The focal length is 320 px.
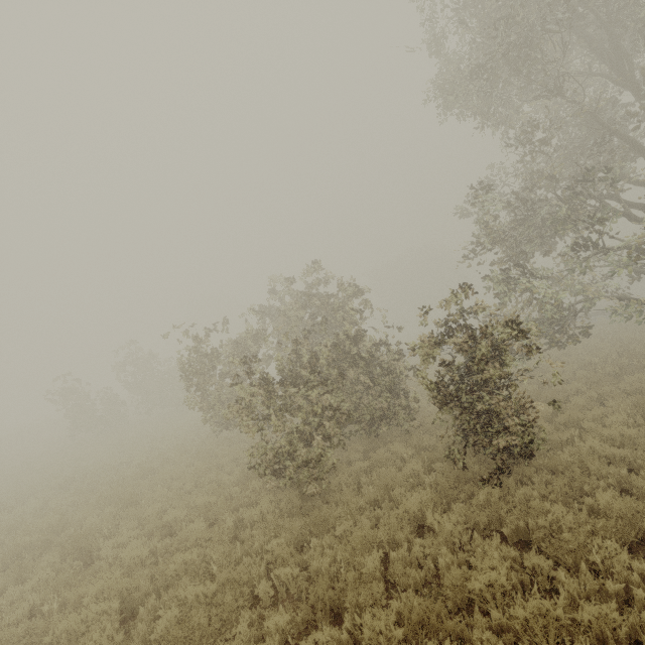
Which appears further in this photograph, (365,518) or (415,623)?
(365,518)

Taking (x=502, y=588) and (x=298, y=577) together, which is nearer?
(x=502, y=588)

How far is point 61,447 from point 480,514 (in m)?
29.2

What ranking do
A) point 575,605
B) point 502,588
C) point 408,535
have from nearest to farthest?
point 575,605
point 502,588
point 408,535

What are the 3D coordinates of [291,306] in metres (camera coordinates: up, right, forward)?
(0.69, -1.35, 14.20)

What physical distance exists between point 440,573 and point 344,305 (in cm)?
1075

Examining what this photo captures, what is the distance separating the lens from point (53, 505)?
465 inches

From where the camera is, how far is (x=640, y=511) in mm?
5270

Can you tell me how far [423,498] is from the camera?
657 centimetres

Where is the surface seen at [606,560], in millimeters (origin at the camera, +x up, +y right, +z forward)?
(-3346, 3983, 4527)

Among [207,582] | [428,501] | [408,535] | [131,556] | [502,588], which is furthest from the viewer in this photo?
[131,556]

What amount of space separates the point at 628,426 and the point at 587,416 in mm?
1051

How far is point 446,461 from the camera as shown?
8680mm

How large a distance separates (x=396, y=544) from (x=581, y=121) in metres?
16.4

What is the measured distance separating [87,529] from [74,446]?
62.3ft

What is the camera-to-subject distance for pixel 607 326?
22594mm

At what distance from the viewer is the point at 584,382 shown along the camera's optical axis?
1220 cm

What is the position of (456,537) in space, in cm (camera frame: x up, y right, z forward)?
(-377, 234, 565)

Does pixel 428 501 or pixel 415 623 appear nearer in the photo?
pixel 415 623

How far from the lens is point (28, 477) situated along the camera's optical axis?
16953 millimetres

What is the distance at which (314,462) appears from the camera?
7.84 metres

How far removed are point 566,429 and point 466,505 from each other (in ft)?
13.2

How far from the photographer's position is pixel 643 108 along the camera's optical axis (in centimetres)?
967
